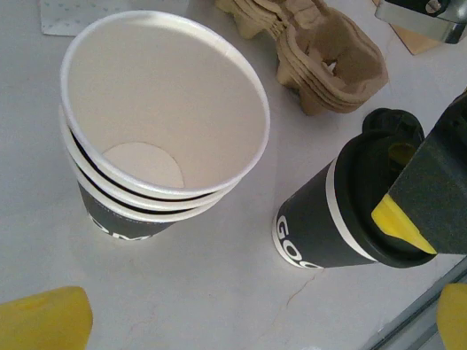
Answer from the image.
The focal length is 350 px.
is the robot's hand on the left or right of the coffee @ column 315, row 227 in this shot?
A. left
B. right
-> A
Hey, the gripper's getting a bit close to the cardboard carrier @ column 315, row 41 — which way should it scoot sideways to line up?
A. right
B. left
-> A
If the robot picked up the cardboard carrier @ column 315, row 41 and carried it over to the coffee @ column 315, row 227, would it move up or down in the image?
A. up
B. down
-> B
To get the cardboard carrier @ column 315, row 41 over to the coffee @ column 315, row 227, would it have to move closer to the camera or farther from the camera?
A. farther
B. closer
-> B
